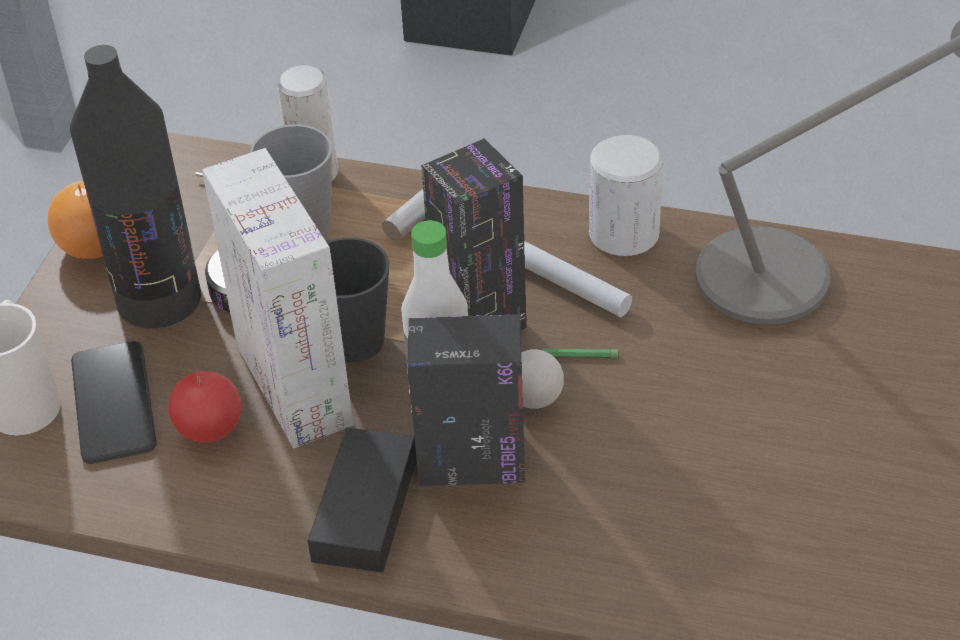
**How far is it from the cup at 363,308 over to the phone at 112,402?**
0.26 meters.

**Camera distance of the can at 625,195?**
1.73 meters.

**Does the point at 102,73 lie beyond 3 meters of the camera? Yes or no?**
No.

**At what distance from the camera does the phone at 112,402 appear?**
1.66 meters.

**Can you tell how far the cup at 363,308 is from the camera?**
1.64 meters.

